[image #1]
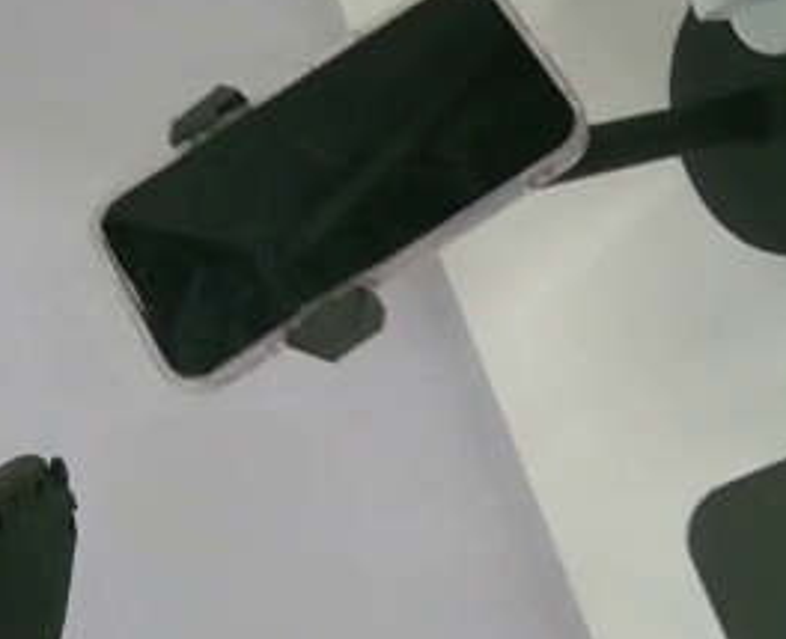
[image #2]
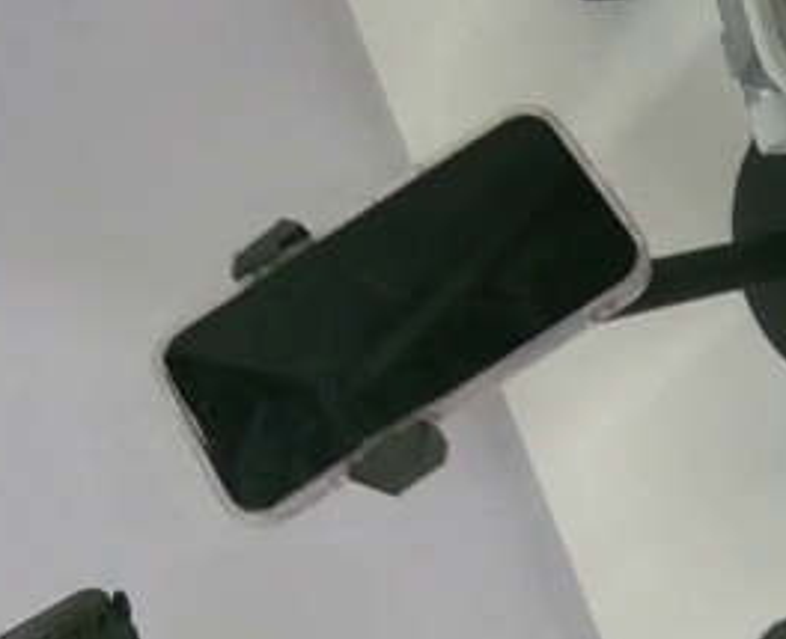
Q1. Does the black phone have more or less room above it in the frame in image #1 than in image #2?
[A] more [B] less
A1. B

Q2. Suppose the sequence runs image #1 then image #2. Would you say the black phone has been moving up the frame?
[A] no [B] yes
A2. A

